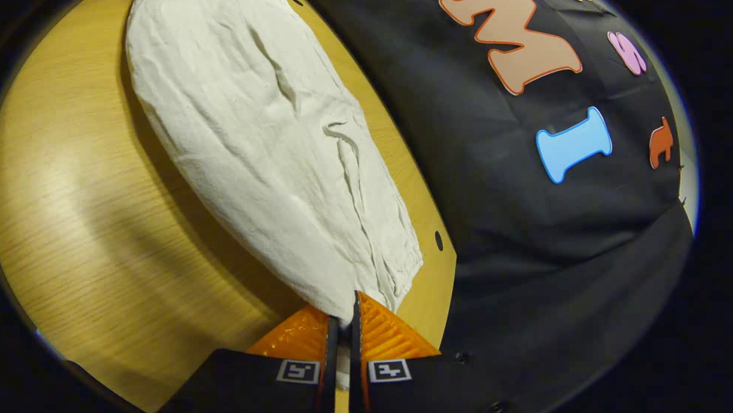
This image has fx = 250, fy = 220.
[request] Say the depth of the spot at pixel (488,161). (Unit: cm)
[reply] Around 60.1 cm.
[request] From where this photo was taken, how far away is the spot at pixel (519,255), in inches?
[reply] Around 26.0 in.
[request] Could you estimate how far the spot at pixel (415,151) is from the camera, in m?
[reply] Around 0.676 m.
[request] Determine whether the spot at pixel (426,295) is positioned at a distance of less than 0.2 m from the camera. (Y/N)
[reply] N.
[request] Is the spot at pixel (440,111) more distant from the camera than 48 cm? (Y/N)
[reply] Y.
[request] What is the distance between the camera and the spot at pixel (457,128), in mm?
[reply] Around 605 mm.
